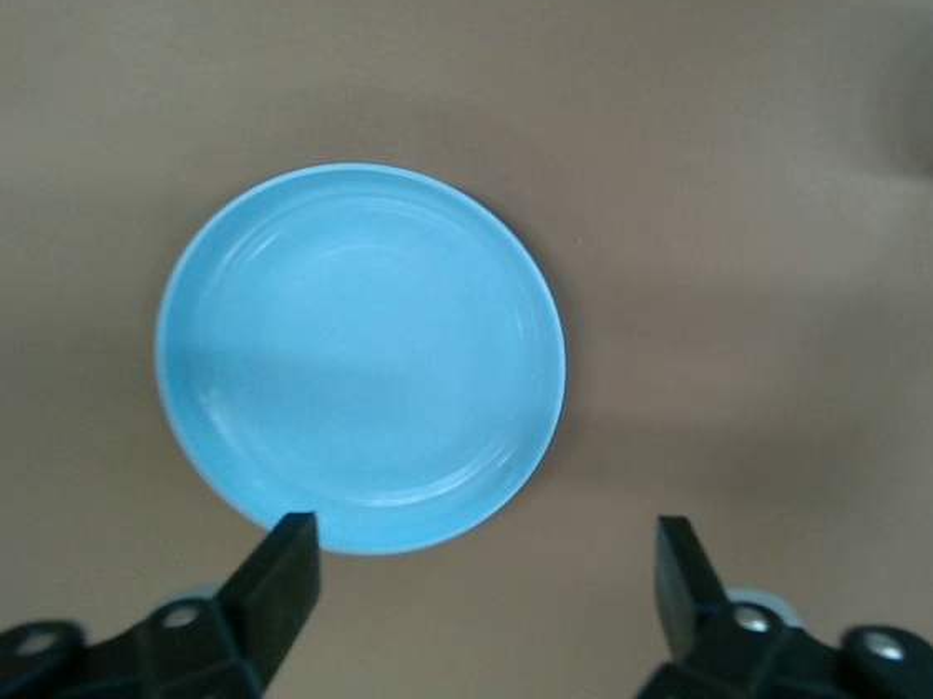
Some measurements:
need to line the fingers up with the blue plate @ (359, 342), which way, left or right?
Left.
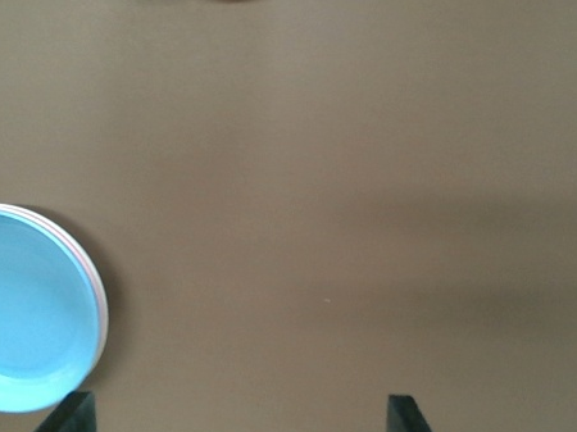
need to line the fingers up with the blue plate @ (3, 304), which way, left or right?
Left.
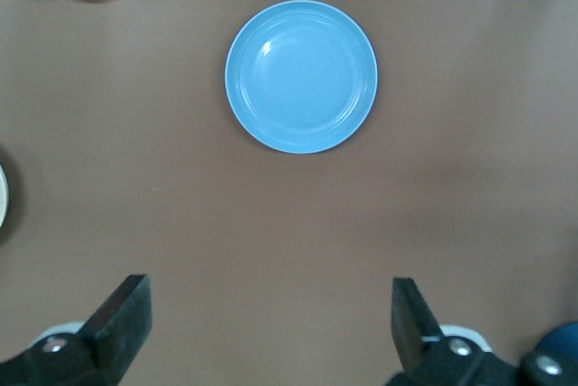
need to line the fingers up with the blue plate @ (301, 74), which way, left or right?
Right.
